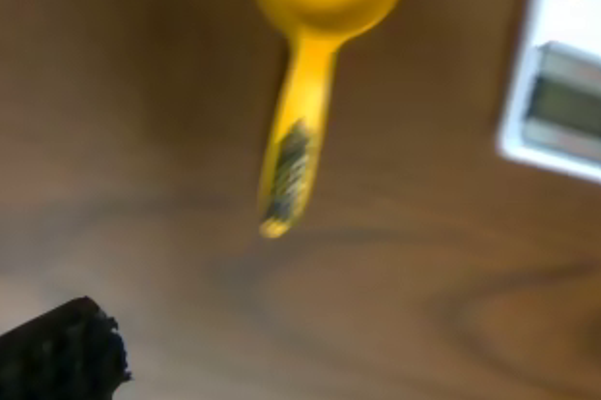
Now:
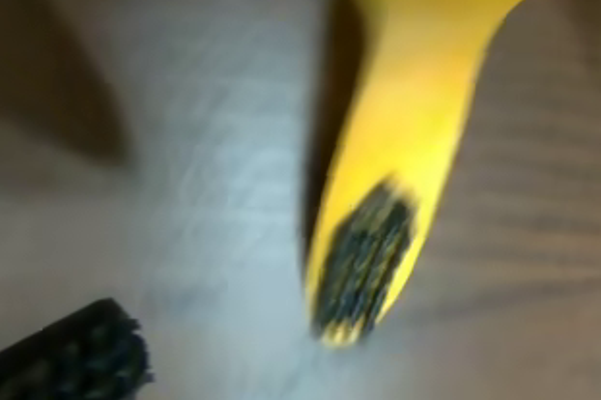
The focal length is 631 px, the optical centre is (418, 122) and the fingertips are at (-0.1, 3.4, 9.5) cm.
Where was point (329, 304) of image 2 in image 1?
[272, 200]
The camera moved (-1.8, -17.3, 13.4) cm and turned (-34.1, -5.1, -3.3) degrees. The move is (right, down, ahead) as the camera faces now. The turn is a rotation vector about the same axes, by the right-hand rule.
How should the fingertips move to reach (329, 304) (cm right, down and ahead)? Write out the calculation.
Same point in image 1: (272, 200)
Lens distortion: small
Without the rotation = (272, 200) rotated by (34.1, 5.1, 3.3) degrees = (325, -206)
Disparity in y = -206 - 304 = -510 px
Pixels from centre = -206 - 122 = -328 px
Depth = (focal length · move down - pixels from centre · move ahead) / disparity = (631 · (-17.3) - (-328) · 13.4) / (-510) = (-10916.3 - (-4395.2)) / (-510) = -6521.1 / (-510) = 12.8 cm
Right of the camera = (x - centre x) · depth / focal length = (329 - 418) · 12.8 / 631 = -1.8 cm
Down from the camera = (y - centre y) · depth / focal length = (304 - 122) · 12.8 / 631 = 3.7 cm
Offset = (right, down, depth) - fingertips = (-1.8, 3.7, 12.8) - (-0.1, 3.4, 9.5) = (-1.7, 0.3, 3.3) cm
If I closed now, would that point be between the fingertips? no
